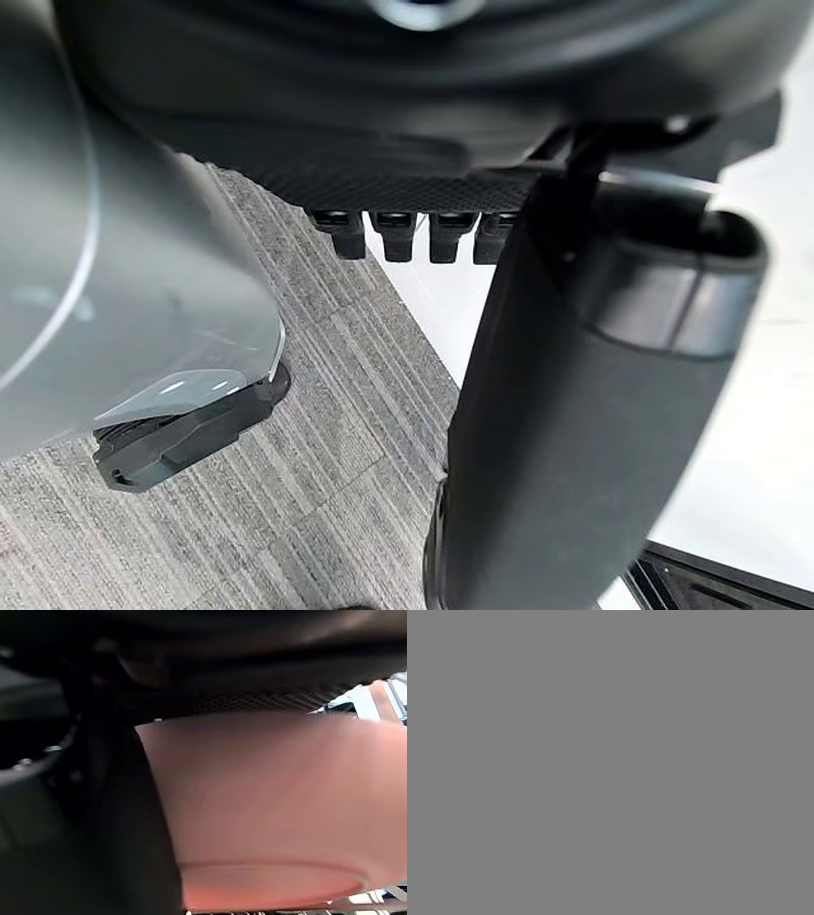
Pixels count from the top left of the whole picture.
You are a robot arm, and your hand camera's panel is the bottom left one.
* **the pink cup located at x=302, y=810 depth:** 86 mm
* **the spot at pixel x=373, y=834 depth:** 93 mm
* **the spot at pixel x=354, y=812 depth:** 90 mm
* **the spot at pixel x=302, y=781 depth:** 87 mm
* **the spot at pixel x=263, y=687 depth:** 69 mm
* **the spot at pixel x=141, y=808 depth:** 63 mm
